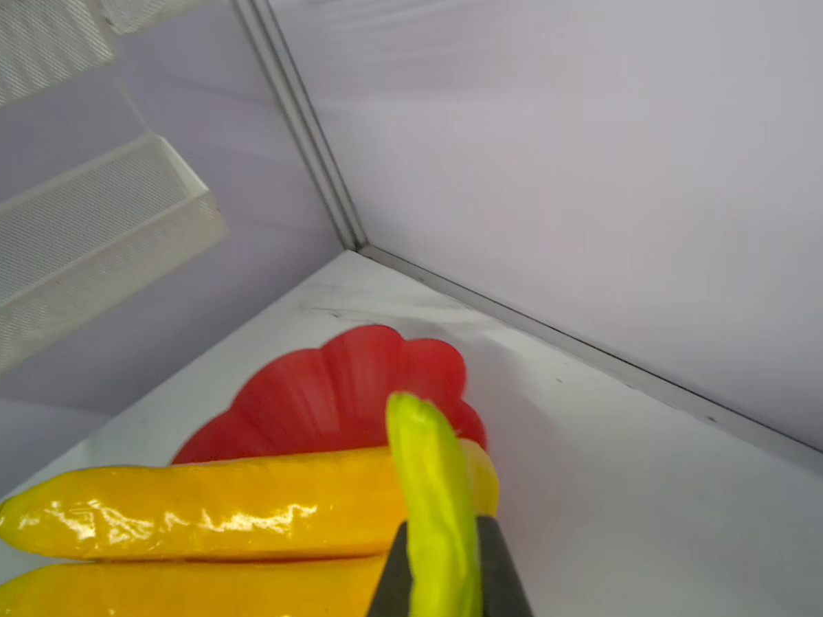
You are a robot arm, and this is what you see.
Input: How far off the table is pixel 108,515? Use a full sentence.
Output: Pixel 108,515 is 17.8 cm above the table.
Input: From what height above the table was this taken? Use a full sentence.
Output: The lens's height over the table is 29.5 cm.
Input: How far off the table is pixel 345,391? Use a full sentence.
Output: Measured up from the table, pixel 345,391 is at 1.8 cm.
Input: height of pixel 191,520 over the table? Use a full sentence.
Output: Measured up from the table, pixel 191,520 is at 17.1 cm.
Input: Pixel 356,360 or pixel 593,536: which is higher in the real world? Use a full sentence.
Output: Of pixel 356,360 and pixel 593,536, pixel 356,360 is higher.
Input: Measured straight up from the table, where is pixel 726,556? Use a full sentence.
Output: Relative to the table, the height of pixel 726,556 is 0.0 cm.
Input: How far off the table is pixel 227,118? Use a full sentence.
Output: Measured up from the table, pixel 227,118 is at 20.6 cm.
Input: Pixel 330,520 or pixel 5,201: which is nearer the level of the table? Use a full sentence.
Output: The one that's lower is pixel 330,520.
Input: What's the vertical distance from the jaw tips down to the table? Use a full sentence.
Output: The tool tip's height over the table is 20.4 cm.
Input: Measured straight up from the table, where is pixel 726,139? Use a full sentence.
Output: Pixel 726,139 is 17.0 cm above the table.
